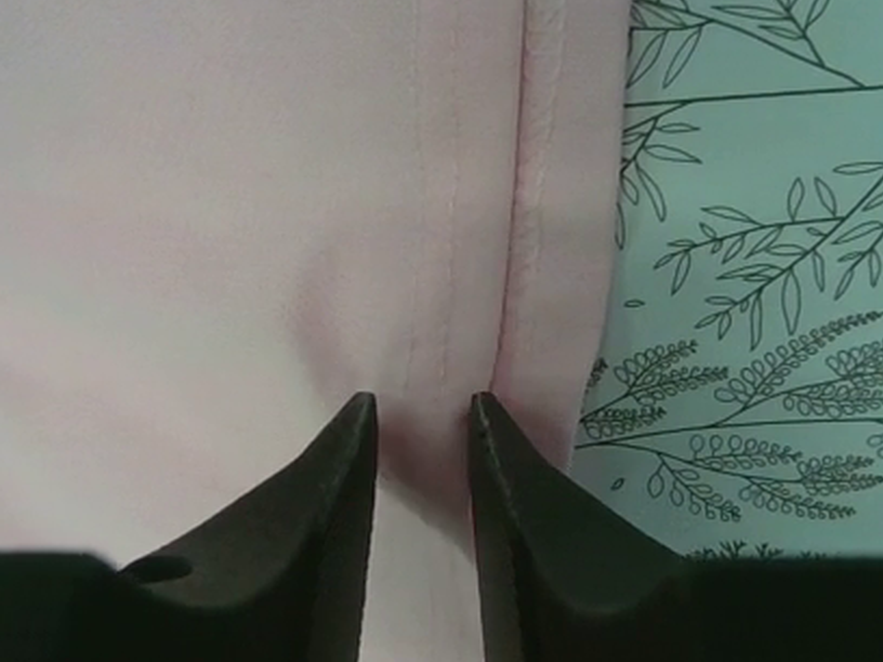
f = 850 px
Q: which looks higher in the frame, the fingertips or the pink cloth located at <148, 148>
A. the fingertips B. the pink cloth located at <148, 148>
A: B.
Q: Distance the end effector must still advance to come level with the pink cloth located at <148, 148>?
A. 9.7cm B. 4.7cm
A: B.
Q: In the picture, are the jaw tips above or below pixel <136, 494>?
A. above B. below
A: A.
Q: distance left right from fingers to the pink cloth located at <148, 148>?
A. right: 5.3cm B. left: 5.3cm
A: B.
